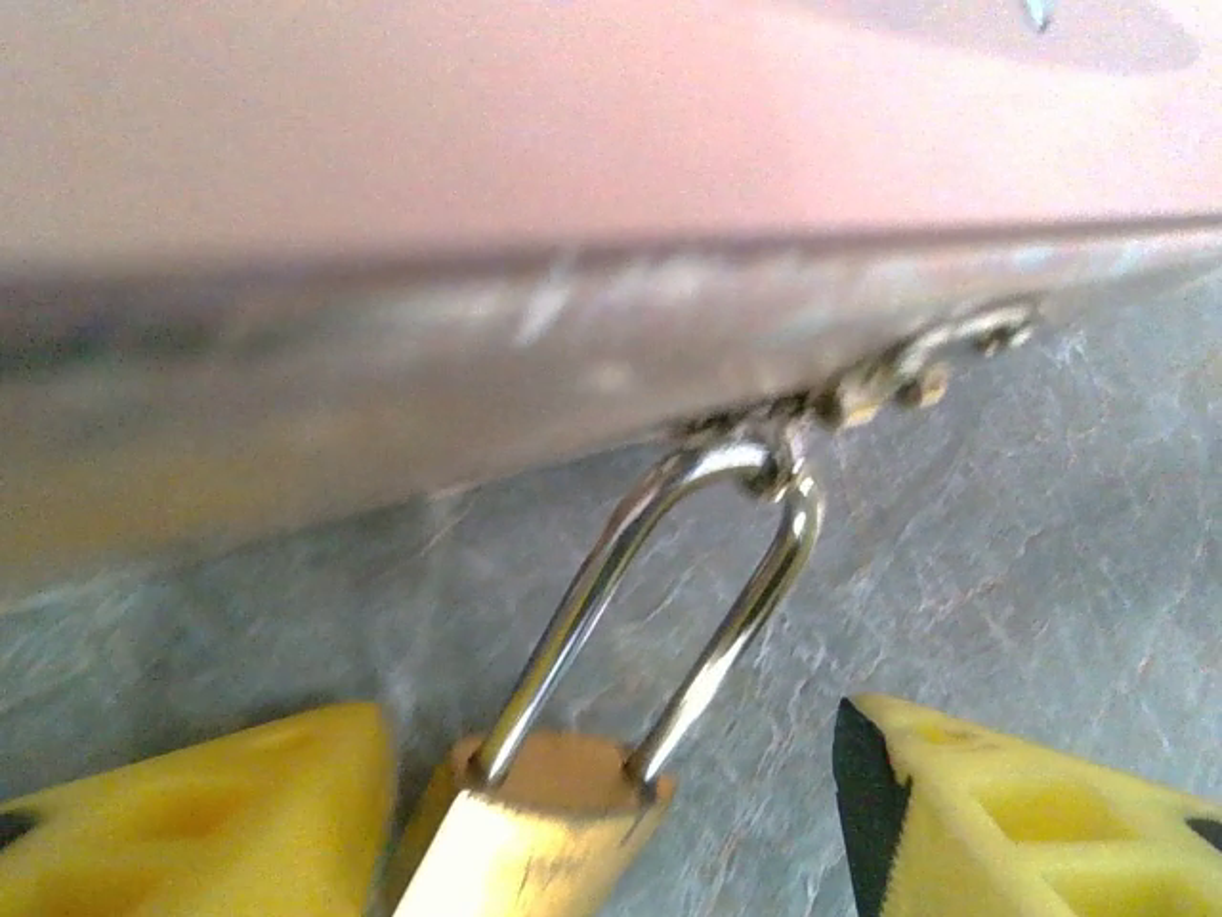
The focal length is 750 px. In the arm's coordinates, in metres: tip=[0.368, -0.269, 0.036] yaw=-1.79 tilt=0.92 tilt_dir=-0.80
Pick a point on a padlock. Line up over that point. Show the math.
Padlock: at (545, 824)
Where the gripper would land: (574, 734)
Gap right in the picture ≈ -0.009 m
Gap up in the picture ≈ -0.009 m
Picture right, in the arm's axes = (cos(yaw), sin(yaw)) = (cos(-1.79), sin(-1.79)) = (-0.217, -0.976)
Picture up, in the arm's axes = (-sin(yaw), cos(yaw)) = (0.976, -0.217)
Move = gap right × picture right + gap up × picture up = -0.009 × (-0.217, -0.976) + (-0.009) × (0.976, -0.217) = (-0.007, 0.011) m
Goal = tip + move = (0.368, -0.269) + (-0.007, 0.011) = (0.361, -0.258) m
Length of the move = √((-0.007)² + 0.011²) = 0.013 m
Already lined up (within 0.02 m)? 0.013 < 0.02, so yes
